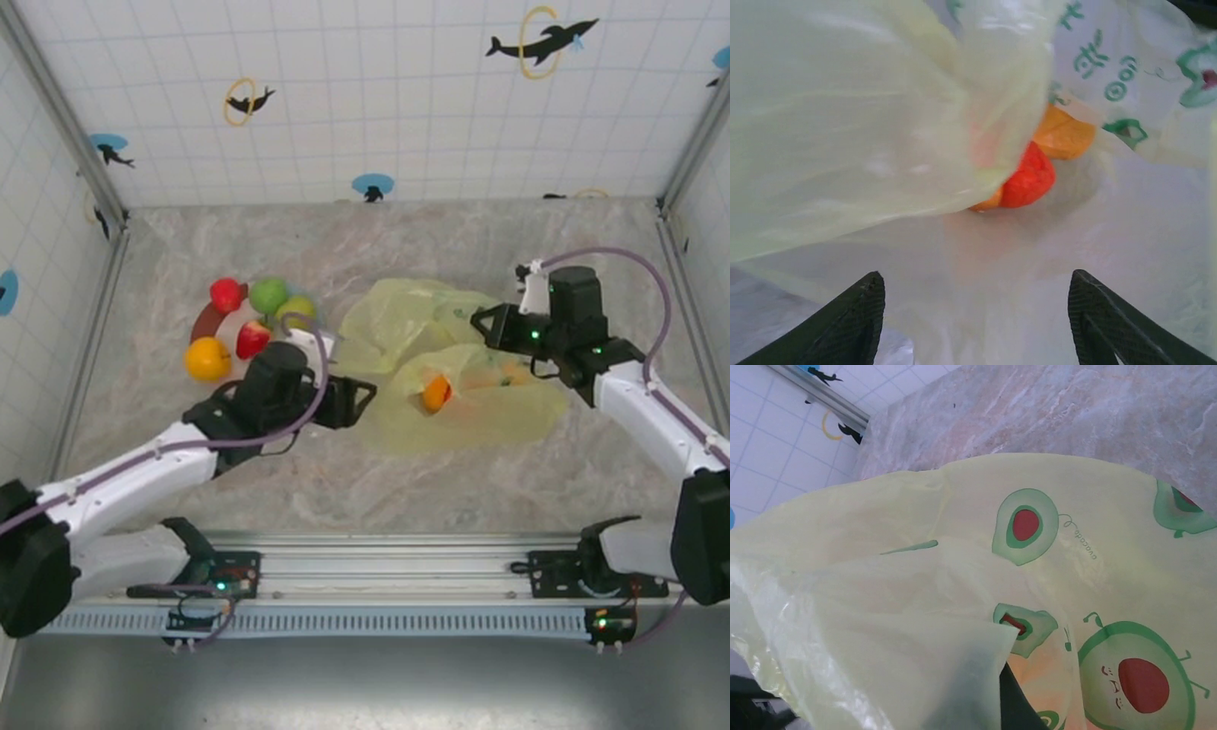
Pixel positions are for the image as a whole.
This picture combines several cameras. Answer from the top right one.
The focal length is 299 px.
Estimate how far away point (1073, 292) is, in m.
0.09
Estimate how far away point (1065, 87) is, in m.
0.23
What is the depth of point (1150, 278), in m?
0.35
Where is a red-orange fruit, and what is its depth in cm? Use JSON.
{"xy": [1030, 178], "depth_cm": 24.9}
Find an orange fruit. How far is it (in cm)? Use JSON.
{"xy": [1065, 135], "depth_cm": 29.4}
